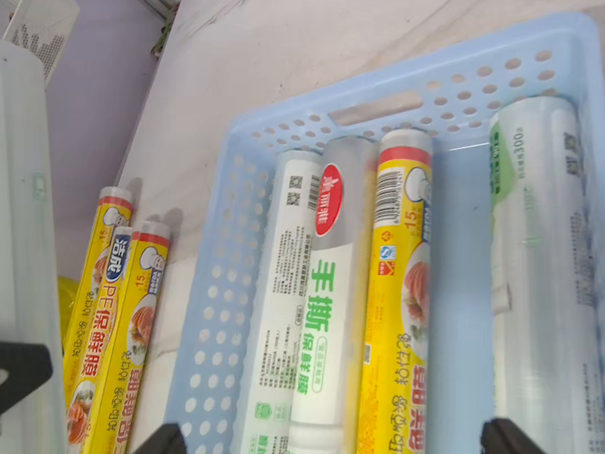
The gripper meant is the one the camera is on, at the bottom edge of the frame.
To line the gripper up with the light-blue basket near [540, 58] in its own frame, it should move 4.3 in to the right and 2.9 in up.
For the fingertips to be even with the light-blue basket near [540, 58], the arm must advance 6.1 in.
